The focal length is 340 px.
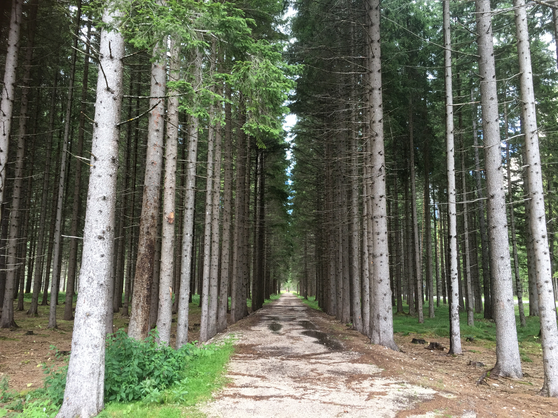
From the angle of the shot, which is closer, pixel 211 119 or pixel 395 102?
pixel 211 119

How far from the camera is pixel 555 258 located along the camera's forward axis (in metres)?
22.7

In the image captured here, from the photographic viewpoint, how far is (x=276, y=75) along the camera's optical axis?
22.3 feet

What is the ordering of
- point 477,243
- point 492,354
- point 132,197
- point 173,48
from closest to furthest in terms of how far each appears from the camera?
point 173,48, point 492,354, point 132,197, point 477,243

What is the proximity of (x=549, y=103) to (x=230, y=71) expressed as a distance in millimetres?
13928

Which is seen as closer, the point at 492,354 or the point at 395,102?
the point at 492,354

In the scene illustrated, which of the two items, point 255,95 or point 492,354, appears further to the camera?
point 492,354

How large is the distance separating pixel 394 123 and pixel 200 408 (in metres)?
14.4

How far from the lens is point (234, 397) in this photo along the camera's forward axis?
19.2ft

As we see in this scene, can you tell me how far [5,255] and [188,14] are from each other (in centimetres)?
931

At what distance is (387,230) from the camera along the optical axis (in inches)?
498

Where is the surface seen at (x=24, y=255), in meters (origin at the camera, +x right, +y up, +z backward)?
(-15.80, -2.90, -20.81)

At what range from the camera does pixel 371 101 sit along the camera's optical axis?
11.8 metres

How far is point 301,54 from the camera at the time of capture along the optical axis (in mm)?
14531

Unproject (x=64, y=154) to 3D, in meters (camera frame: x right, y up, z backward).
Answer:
(-8.92, 2.27, -13.92)

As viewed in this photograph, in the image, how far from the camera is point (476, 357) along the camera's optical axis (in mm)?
10719

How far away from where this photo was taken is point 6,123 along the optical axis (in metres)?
9.45

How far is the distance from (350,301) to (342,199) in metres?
7.52

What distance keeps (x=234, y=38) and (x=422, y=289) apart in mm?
16933

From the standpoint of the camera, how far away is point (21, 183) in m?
14.0

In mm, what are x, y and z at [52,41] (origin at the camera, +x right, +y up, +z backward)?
(-9341, 6927, -13844)

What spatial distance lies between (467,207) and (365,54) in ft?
46.7

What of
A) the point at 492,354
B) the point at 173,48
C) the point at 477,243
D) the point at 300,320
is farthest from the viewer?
the point at 477,243
